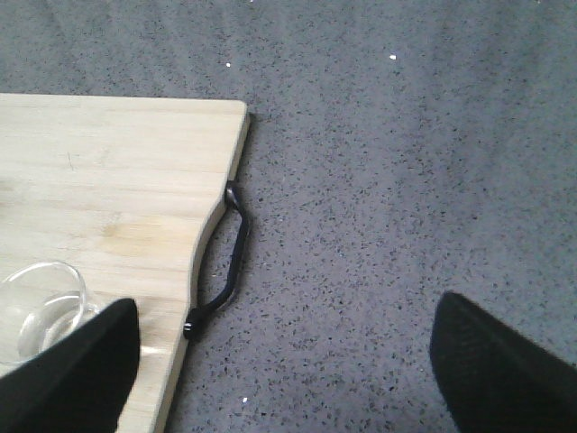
The point at <176, 292> lies at roughly ten inches from the camera.
The point at <288, 178> and the point at <469, 144> are five inches apart.
The point at <195, 419> and the point at <355, 173> sit about eight inches from each other.
Out of the point at <469, 144> and the point at <195, 419>, closest to the camera is the point at <195, 419>.
In camera coordinates, the point at <355, 173> has a depth of thirteen inches.
In the real scene, the point at <304, 180> and the point at <209, 149> are separated by three inches, point to point.
The scene depth at the point at <209, 149> is thirteen inches.
